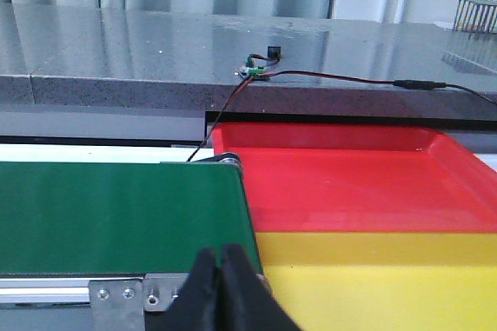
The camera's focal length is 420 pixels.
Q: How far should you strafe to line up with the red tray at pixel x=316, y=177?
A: 12.4 centimeters to the right or so.
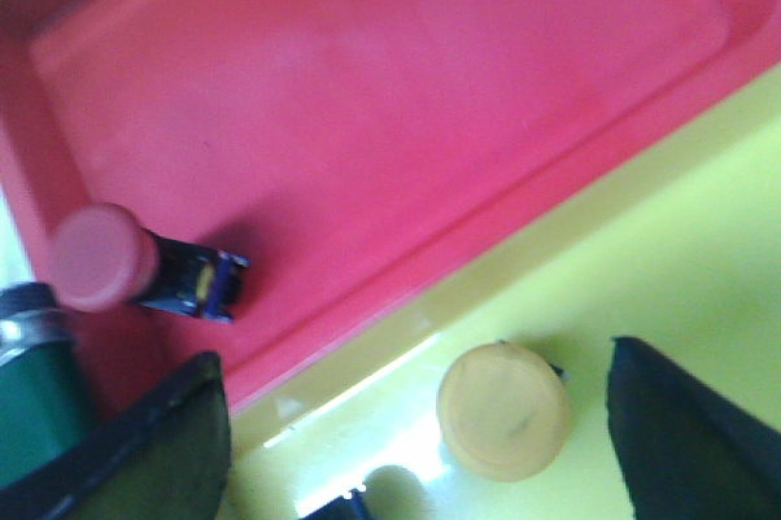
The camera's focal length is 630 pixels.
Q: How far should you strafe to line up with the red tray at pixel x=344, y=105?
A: 3.3 centimeters to the left or so.
